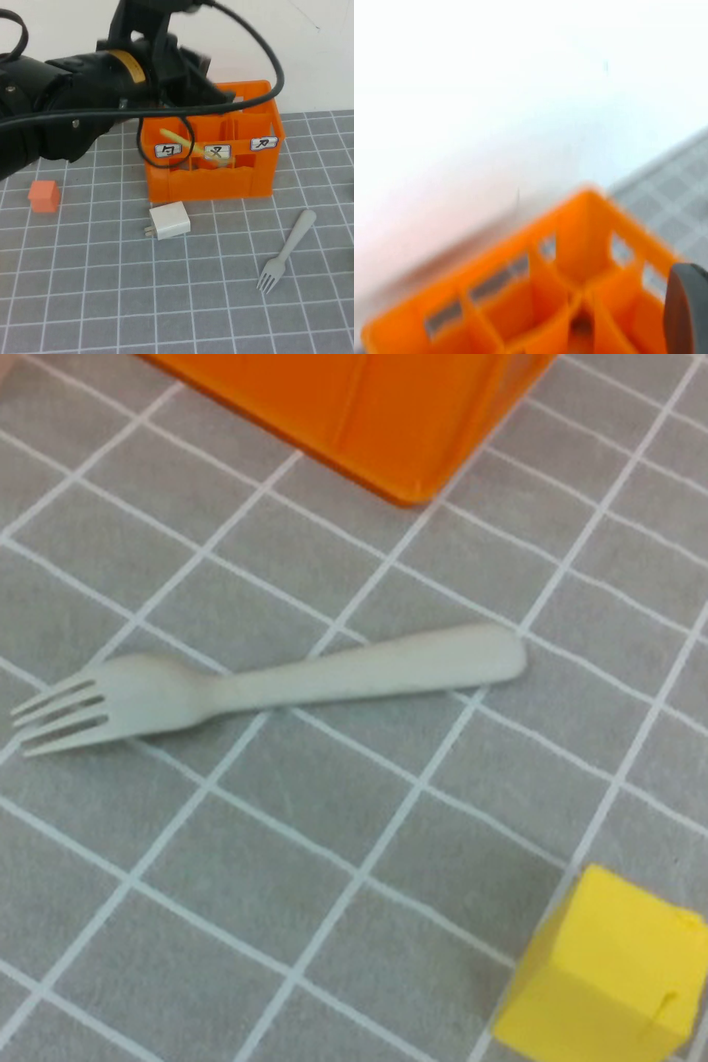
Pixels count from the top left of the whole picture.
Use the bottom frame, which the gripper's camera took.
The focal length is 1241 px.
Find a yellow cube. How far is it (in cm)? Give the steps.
Pixel: (609, 982)
Edges: (531, 942), (692, 1030)
Span in the image = sqrt((692 - 531)**2 + (1030 - 942)**2) = 183 px
True span ~ 4.2 cm
Distance = focal length * true span / span in the image = 1241 * 4.2 / 183 = 28.5 cm
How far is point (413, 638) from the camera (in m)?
0.370
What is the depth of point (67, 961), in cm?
29.8
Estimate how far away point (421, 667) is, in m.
0.364
